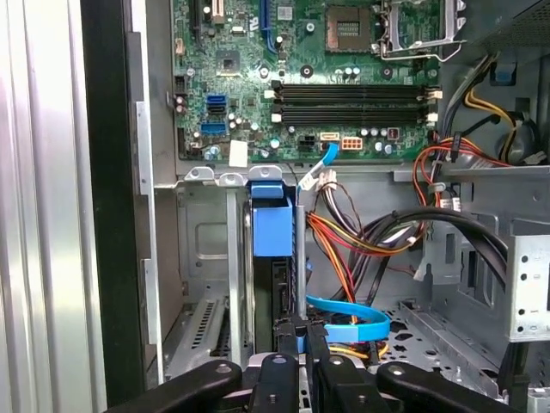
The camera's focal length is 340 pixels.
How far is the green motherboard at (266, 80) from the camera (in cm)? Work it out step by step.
True size ≈ 24.0 cm
Edges: (174, 80), (437, 80)
Apparent size = 437 - 174 = 263 px
Depth = focal length × true size / apparent size = 340 × 24.0 / 263 = 31.0 cm
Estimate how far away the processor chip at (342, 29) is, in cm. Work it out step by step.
True size ≈ 4.0 cm
Edges: (326, 29), (369, 29)
Apparent size = 369 - 326 = 43 px
Depth = focal length × true size / apparent size = 340 × 4.0 / 43 = 31.6 cm
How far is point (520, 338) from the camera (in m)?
0.19
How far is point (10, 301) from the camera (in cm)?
33.0
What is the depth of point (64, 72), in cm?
31.4
